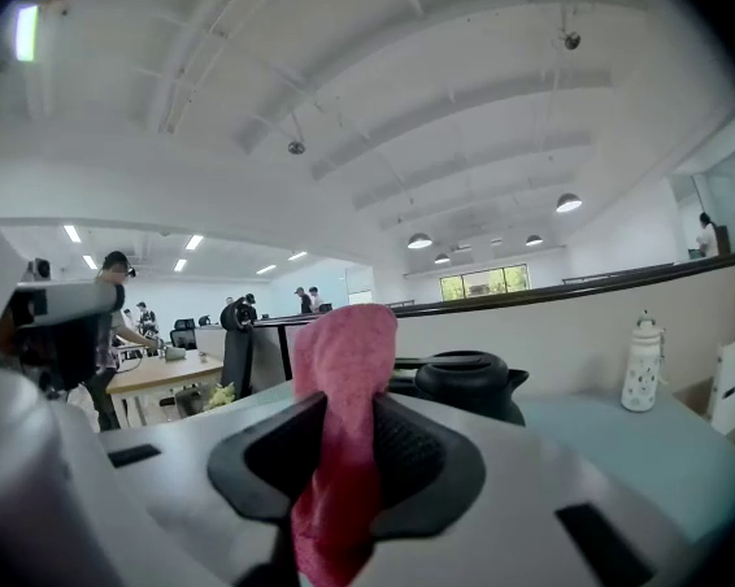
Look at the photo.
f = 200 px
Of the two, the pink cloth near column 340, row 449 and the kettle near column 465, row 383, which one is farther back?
kettle
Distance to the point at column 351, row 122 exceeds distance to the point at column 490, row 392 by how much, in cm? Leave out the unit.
223.6
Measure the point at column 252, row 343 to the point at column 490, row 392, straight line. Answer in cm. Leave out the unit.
84.4
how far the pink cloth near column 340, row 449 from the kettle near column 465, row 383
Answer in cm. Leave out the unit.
11.1
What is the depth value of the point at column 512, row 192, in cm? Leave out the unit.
397.1
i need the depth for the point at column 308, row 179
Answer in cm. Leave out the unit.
330.5
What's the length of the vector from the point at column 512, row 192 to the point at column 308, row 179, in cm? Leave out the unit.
476.2
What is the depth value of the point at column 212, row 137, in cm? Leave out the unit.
174.7
